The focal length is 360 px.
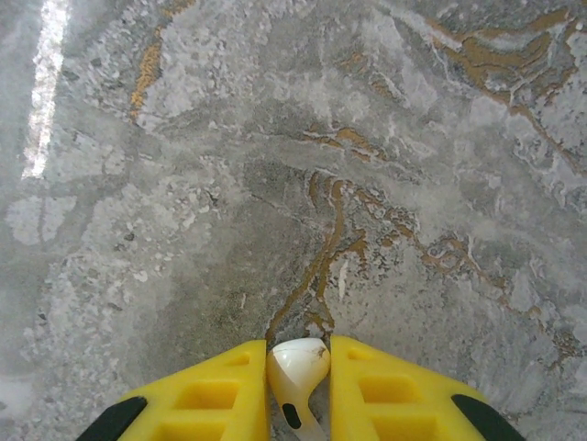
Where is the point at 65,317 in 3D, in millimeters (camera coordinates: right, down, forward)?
(-58, 24, 89)

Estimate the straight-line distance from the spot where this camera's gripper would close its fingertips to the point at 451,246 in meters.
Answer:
0.049

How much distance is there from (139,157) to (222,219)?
0.079 ft

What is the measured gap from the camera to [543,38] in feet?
0.284

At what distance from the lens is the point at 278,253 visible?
9.1cm

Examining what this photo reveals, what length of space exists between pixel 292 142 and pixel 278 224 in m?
0.020

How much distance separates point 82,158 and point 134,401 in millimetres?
56

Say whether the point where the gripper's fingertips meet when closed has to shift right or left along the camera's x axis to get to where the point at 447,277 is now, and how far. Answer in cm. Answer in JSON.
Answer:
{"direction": "right", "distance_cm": 3.9}

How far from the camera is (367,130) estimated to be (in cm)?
8.7

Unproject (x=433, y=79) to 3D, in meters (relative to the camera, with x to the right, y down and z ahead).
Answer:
(0.034, -0.034, 0.086)

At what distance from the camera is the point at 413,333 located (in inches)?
3.80

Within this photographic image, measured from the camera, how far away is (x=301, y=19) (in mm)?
82

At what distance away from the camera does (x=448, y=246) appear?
93 millimetres

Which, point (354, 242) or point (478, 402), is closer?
point (478, 402)

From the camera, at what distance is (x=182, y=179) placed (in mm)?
86

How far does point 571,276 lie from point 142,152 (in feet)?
0.384

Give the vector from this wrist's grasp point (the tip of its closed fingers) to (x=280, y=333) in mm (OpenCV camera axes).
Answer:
(-5, -6, 1)

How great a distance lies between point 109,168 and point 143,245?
20mm

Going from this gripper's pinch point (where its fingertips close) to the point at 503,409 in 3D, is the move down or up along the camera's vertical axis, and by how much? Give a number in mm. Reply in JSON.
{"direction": "down", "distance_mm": 19}

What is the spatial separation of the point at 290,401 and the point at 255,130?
0.214 feet

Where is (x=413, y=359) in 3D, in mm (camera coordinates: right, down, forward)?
(33, 38, 98)

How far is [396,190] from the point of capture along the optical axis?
9.0cm

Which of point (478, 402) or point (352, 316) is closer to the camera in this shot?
point (478, 402)

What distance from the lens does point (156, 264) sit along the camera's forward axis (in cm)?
8.9

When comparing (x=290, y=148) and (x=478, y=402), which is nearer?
(x=478, y=402)
